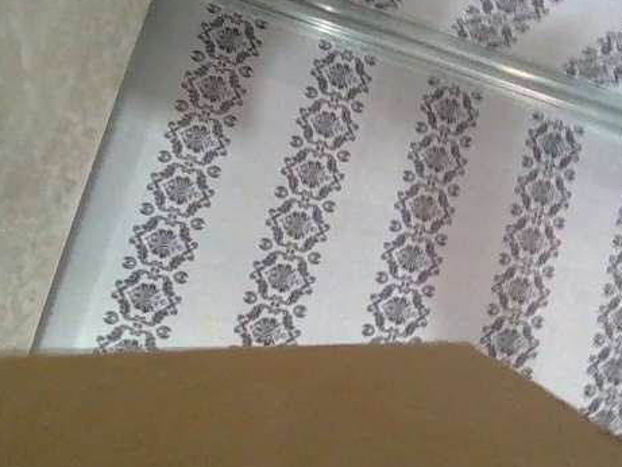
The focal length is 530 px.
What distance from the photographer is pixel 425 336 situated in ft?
1.952

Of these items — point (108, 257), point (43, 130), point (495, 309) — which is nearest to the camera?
point (43, 130)

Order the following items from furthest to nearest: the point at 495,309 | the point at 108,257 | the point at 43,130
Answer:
1. the point at 495,309
2. the point at 108,257
3. the point at 43,130

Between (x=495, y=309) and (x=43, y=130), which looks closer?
(x=43, y=130)

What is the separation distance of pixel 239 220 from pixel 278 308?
0.103 metres

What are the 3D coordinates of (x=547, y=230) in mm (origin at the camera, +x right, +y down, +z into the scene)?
(279, -4, 626)

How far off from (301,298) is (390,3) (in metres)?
0.334

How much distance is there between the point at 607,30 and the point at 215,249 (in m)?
0.455

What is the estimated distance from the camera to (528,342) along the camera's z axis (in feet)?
2.007

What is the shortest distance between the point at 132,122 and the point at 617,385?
62.8cm

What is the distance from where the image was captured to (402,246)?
59.9 cm

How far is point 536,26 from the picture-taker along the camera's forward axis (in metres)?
0.536

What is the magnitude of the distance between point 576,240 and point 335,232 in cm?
29.3

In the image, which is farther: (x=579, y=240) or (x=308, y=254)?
(x=579, y=240)

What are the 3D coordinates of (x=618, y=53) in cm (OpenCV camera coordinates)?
(32.0, -18.7, 54.1)

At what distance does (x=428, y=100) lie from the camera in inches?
24.31

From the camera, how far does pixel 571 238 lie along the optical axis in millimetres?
630

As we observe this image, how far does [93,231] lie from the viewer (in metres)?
0.552

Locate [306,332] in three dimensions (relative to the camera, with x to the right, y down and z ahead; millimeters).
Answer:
(-4, 106, 576)

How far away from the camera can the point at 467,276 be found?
1.993 ft

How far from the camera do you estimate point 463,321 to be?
0.602 meters

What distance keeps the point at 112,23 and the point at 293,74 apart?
0.227m
